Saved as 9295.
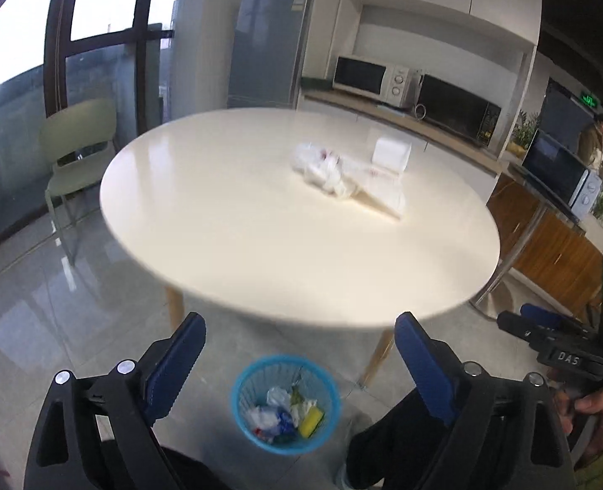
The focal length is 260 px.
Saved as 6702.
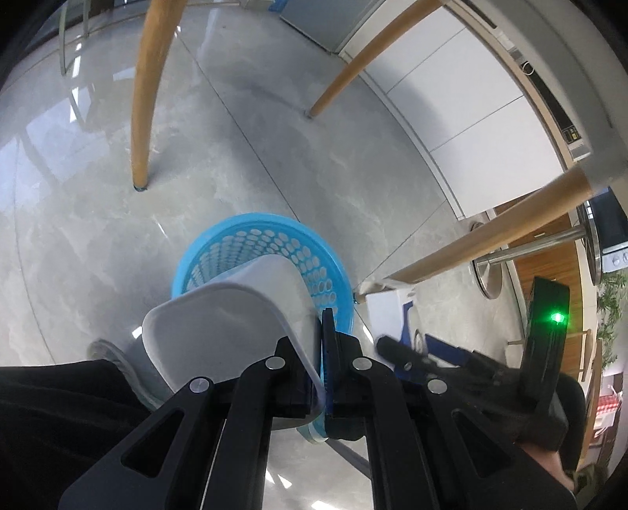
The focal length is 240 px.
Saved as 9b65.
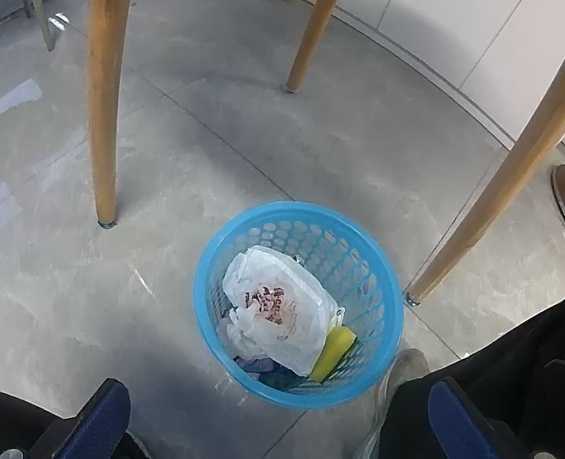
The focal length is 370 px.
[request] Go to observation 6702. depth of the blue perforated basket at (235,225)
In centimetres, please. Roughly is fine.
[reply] 32 centimetres
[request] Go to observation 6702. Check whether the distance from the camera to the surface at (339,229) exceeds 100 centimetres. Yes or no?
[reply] no
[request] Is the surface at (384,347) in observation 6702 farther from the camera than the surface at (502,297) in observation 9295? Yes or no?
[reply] no
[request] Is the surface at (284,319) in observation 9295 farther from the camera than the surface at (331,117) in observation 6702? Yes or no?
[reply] no
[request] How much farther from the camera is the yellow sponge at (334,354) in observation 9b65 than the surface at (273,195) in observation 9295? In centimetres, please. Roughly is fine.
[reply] 20 centimetres
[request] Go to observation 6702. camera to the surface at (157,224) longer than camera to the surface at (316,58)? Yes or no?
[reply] no
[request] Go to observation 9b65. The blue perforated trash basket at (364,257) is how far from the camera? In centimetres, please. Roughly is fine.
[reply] 52 centimetres
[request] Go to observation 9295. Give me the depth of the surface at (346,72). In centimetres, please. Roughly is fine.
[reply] 124 centimetres
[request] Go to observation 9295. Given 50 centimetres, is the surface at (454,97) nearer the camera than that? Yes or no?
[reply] no
